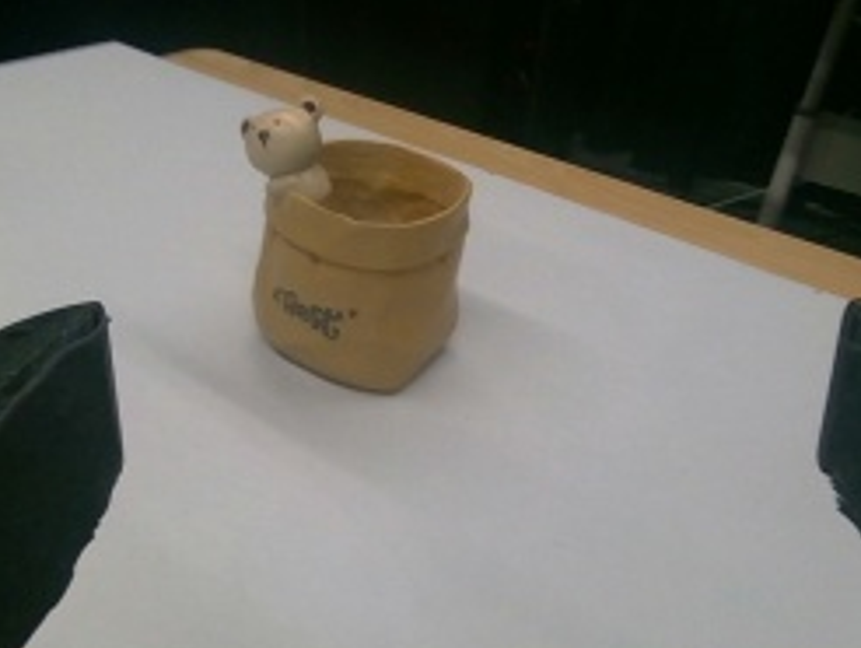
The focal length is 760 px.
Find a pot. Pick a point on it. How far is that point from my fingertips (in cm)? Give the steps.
Where the fingertips would meet: pixel (457, 338), depth ≈ 11.2 cm
Pot: pixel (362, 281), depth ≈ 27.2 cm
Forward = object depth - fingertip depth = 27.2 - 11.2 = 16.0 cm
Right of the fingertips ≈ -2.1 cm
Down from the fingertips ≈ -0.8 cm
Total distance = √(forward² + right² + down²) = √(16.0² + (-2.1)² + (-0.8)²) = 16.2 cm
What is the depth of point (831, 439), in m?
0.08
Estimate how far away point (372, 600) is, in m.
0.22
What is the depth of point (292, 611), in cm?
21.9
